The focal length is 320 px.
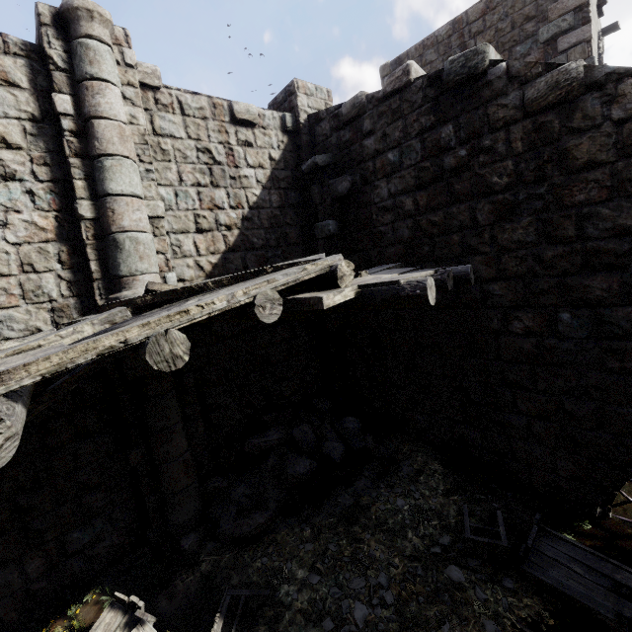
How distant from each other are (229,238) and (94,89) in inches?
127

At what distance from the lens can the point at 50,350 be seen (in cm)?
232

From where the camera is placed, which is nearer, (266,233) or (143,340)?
(143,340)

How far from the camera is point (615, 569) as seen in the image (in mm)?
4312

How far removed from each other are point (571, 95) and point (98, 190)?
282 inches

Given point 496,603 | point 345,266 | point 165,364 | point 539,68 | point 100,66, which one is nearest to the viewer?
point 165,364

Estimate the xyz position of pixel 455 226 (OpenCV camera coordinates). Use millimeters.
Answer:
(2546, -1628, 5758)

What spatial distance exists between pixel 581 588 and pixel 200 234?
27.5ft

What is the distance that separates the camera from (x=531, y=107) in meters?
4.61

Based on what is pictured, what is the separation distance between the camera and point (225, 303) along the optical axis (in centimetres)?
257

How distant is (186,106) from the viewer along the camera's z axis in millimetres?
6551

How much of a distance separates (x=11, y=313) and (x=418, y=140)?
24.6ft

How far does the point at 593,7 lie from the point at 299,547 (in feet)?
50.2

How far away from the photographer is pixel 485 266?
5488 millimetres

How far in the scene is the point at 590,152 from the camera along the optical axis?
427 cm

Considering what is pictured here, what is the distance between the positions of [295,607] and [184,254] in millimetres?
6293

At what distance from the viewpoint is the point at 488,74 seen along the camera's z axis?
4969 millimetres

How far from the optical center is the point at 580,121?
4.29 meters

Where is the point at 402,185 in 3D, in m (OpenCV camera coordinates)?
(1.76, -2.66, 6.42)

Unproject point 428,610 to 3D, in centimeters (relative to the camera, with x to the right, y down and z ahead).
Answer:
(151, 397, 426)

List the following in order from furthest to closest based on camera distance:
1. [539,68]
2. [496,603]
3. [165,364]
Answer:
[539,68] → [496,603] → [165,364]

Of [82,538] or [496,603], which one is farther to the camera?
[82,538]

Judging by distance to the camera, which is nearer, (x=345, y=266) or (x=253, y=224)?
(x=345, y=266)
